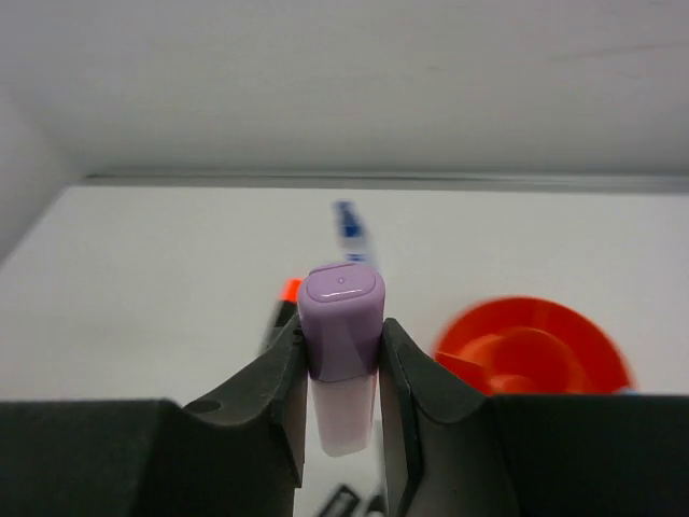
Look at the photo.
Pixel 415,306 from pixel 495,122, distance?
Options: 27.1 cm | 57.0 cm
27.1 cm
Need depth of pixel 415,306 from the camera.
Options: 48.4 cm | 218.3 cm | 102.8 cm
48.4 cm
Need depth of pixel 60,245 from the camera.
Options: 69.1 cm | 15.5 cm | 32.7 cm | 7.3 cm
69.1 cm
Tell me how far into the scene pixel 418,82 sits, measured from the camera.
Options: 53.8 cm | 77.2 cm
53.8 cm
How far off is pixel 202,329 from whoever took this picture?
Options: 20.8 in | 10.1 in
20.8 in
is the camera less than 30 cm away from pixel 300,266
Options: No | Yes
No
